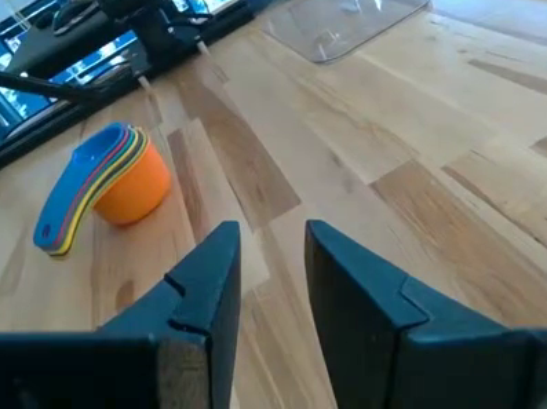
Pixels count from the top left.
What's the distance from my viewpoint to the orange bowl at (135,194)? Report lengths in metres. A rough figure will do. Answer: 0.40
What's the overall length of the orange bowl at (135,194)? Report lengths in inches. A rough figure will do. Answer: 3
